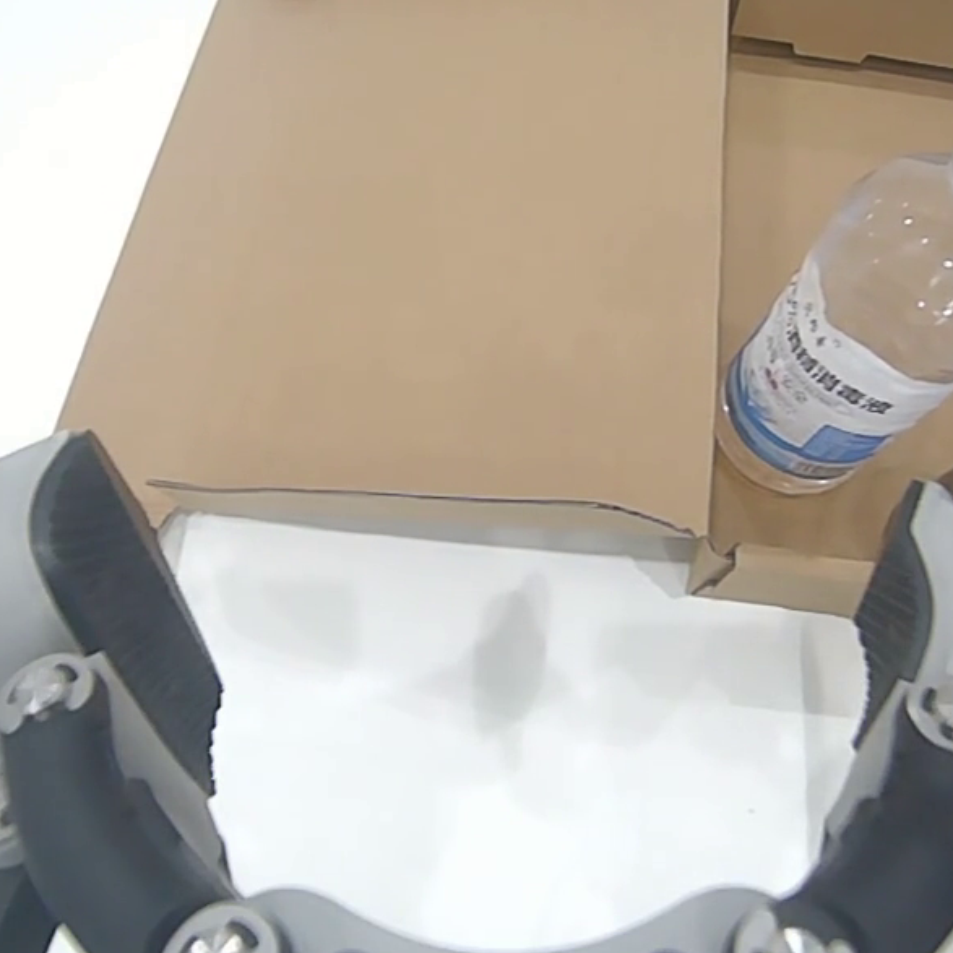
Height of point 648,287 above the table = 5.9 centimeters
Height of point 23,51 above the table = 0.0 centimeters
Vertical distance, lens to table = 31.4 centimeters
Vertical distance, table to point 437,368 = 3.8 centimeters
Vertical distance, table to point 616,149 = 5.4 centimeters
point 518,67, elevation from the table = 4.1 centimeters
